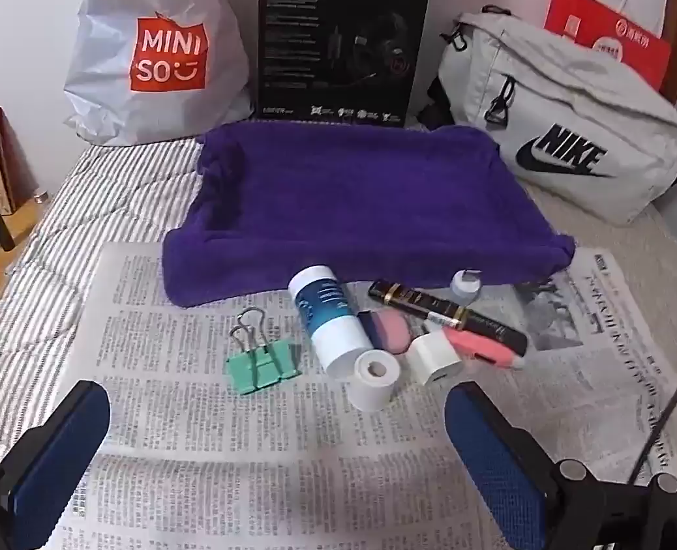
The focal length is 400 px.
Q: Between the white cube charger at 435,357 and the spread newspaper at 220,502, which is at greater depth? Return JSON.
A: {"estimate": "white cube charger"}
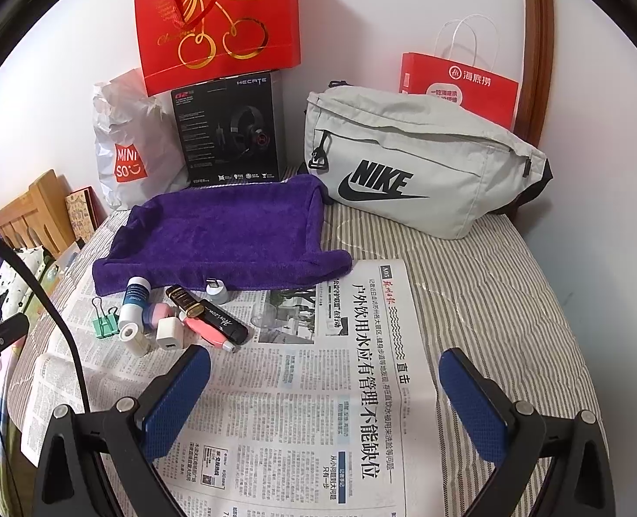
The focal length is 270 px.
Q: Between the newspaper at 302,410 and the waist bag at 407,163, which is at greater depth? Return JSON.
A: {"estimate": "waist bag"}
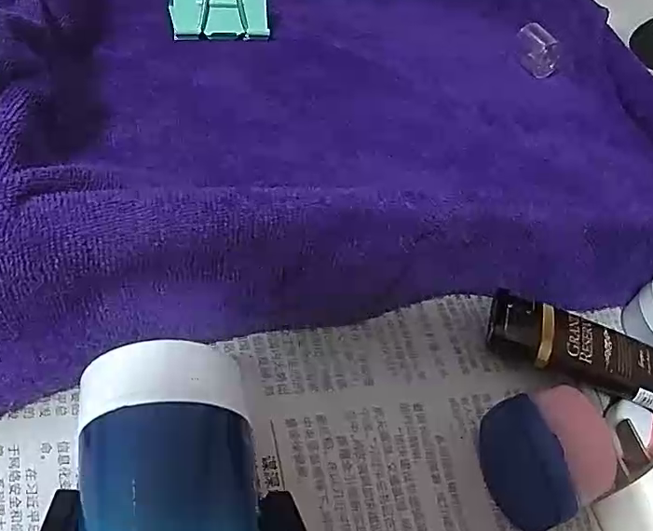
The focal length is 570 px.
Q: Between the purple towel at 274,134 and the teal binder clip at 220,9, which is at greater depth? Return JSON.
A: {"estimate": "teal binder clip"}
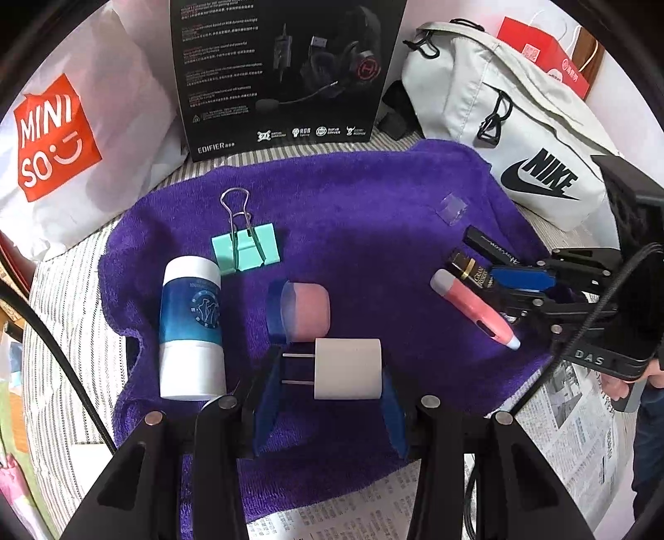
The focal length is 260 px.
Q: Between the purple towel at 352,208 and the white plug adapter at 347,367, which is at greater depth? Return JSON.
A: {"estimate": "purple towel"}
